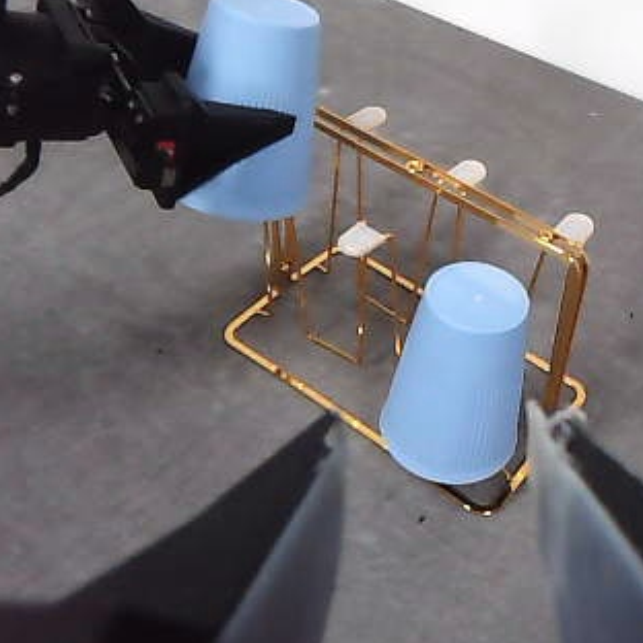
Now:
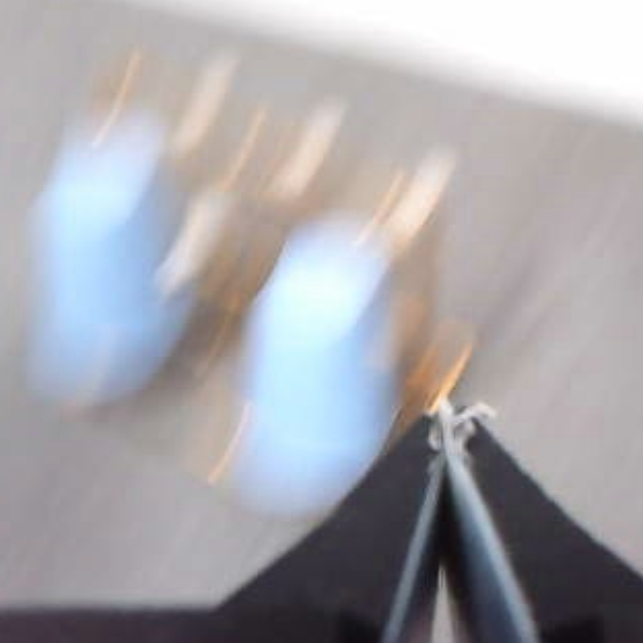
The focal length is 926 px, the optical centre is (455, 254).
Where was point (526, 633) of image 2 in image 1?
on the gripper
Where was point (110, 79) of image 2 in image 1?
hidden
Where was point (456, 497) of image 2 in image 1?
on the gripper
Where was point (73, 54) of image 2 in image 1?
hidden
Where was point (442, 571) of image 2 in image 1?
on the gripper
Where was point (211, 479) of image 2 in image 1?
hidden
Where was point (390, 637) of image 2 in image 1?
on the gripper
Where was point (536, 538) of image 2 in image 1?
on the gripper
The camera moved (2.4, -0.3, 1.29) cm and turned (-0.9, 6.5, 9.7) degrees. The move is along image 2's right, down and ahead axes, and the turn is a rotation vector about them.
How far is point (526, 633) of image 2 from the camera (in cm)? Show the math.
Same point in image 1: it moves with the camera, so can't triangulate
Depth ~ 7.8 cm
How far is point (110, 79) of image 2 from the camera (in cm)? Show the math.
Same point in image 1: hidden, so can't triangulate
Depth ~ 84.7 cm
